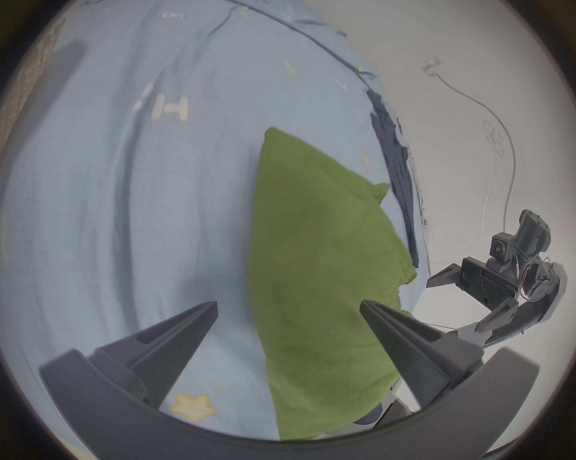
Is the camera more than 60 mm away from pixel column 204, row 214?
Yes
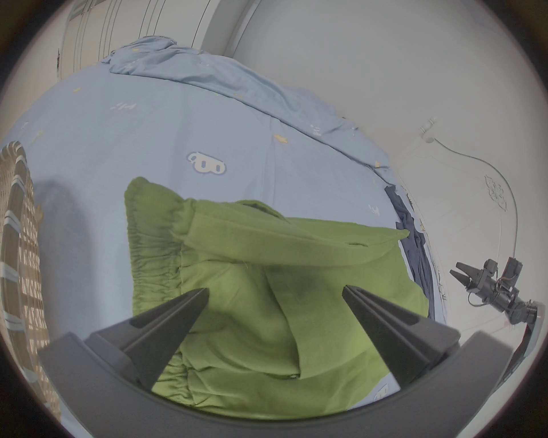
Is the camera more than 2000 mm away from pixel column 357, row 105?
No
